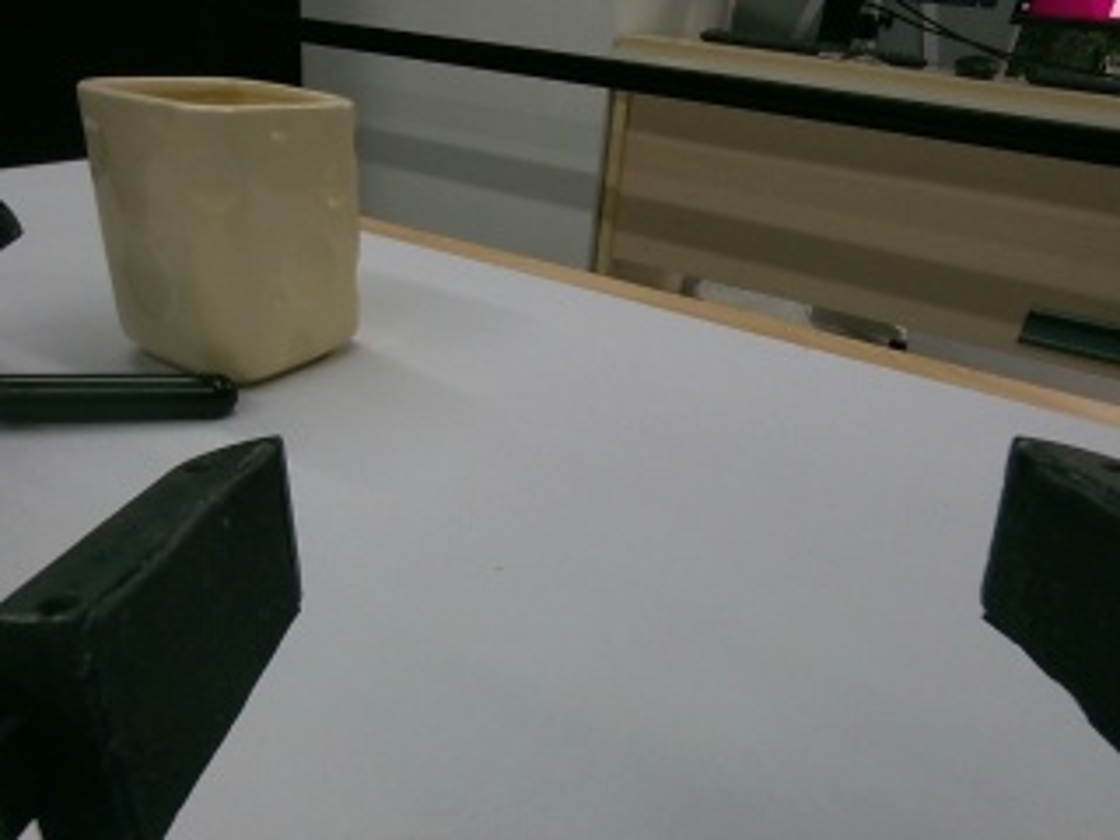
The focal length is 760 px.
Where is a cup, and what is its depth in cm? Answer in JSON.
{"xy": [222, 152], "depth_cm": 26.4}
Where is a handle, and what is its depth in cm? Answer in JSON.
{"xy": [92, 397], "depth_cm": 27.3}
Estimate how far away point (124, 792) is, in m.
0.061
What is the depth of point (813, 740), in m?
0.185
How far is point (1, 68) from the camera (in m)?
0.961
